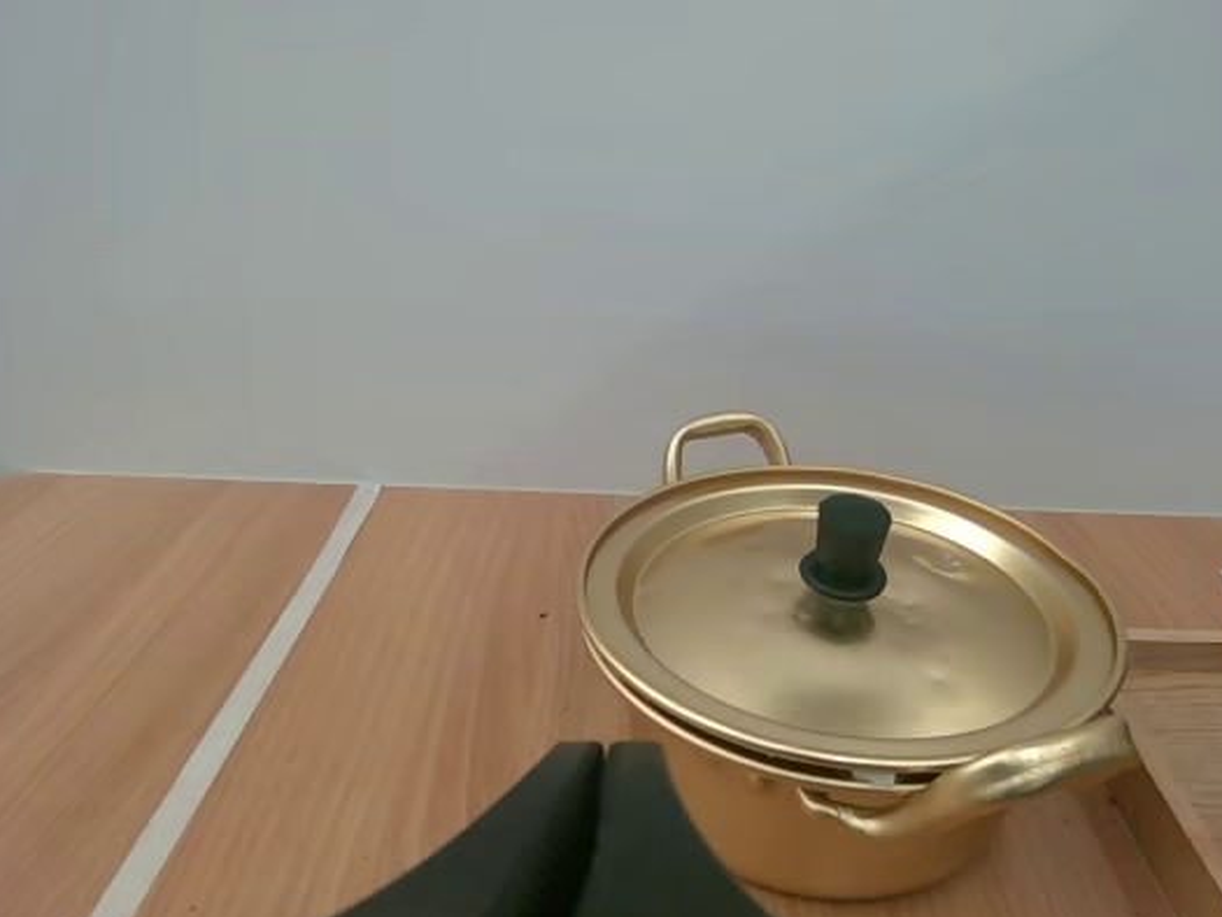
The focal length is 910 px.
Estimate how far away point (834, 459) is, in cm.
48.9
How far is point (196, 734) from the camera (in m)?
0.319
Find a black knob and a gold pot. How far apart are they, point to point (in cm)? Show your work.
Black knob: pixel (841, 569), depth ≈ 27.8 cm
Gold pot: pixel (878, 664), depth ≈ 25.8 cm
Gap in the image plane ≈ 2.8 cm
Depth gap = 27.8 - 25.8 = 2.0 cm
Distance = √(gap in the image plane² + depth gap²) = √(2.8² + 2.0²) = 3.4 cm
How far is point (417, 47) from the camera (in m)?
0.379
